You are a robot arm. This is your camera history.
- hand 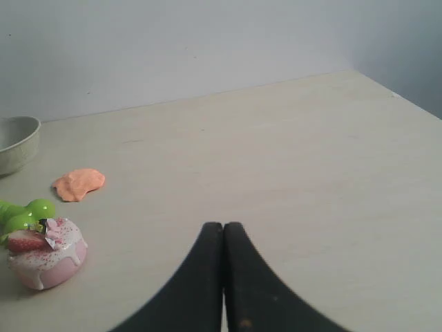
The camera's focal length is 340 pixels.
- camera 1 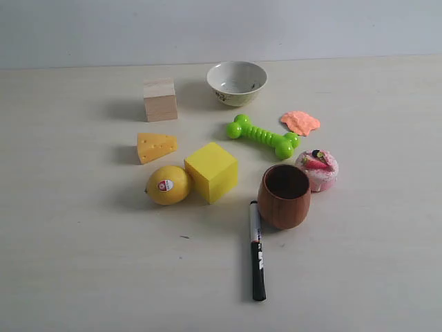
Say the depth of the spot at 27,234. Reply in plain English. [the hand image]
About 32.6 centimeters.
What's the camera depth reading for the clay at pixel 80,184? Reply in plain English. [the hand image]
The depth is 46.2 centimeters.
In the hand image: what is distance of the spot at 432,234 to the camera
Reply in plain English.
34.0 centimeters or so.
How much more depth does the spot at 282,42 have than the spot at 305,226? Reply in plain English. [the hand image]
Approximately 30.3 centimeters.
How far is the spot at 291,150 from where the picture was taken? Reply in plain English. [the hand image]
Somewhere near 49.3 centimeters.
